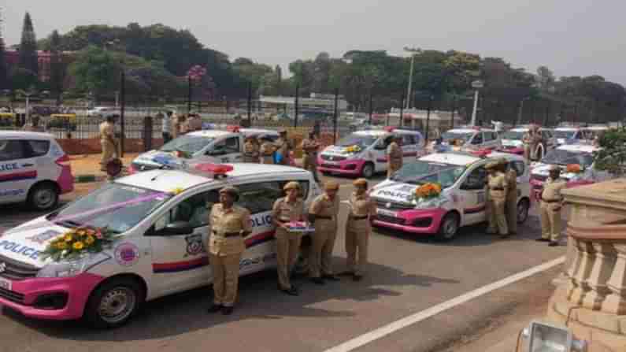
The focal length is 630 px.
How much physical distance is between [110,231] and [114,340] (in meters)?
1.15

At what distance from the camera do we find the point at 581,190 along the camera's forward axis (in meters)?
6.24

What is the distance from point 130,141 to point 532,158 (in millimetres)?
15758

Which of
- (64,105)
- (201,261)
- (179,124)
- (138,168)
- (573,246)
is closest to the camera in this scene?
(573,246)

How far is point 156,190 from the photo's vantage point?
7.58 m

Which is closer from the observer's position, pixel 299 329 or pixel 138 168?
pixel 299 329

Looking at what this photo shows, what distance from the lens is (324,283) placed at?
881 cm

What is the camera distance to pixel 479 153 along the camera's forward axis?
13.4 meters

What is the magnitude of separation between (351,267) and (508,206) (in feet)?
16.1

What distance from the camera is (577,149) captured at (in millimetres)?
18422

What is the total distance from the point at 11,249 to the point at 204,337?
2253mm

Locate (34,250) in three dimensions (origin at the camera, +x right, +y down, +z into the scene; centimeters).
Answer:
(-290, 78, 655)

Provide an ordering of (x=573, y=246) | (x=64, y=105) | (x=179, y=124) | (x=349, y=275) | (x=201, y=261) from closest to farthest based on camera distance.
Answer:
(x=573, y=246) < (x=201, y=261) < (x=349, y=275) < (x=179, y=124) < (x=64, y=105)

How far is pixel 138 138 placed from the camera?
80.0ft

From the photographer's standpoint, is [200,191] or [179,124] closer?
[200,191]

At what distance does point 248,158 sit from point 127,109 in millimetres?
12984

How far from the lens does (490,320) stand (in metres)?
7.73

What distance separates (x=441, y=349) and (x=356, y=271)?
248 cm

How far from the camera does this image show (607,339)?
5598 mm

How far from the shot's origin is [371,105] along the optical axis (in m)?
33.2

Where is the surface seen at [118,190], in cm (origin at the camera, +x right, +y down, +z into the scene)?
(-243, 18, 785)

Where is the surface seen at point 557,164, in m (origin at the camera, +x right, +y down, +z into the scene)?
(7.01, -0.34, 18.00)

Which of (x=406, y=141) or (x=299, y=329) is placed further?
(x=406, y=141)
